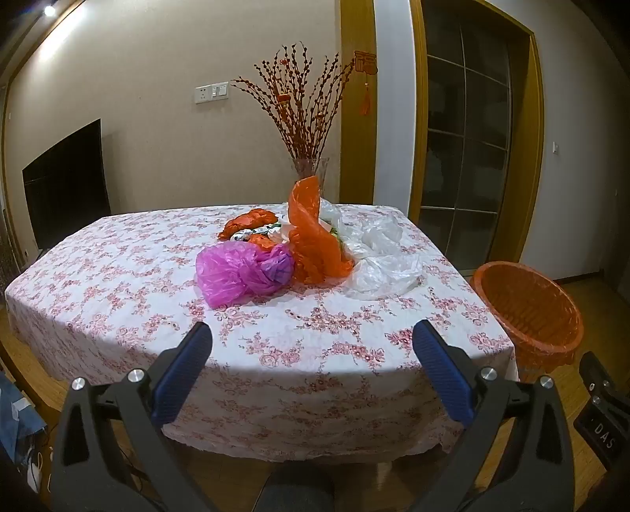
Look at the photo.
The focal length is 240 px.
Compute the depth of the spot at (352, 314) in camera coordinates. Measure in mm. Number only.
294
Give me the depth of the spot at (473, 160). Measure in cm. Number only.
126.6
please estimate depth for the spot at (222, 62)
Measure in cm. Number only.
78.9
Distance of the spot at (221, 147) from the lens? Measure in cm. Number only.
99.0
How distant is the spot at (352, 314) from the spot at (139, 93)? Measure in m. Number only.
1.430
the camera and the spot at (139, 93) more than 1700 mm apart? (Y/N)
N
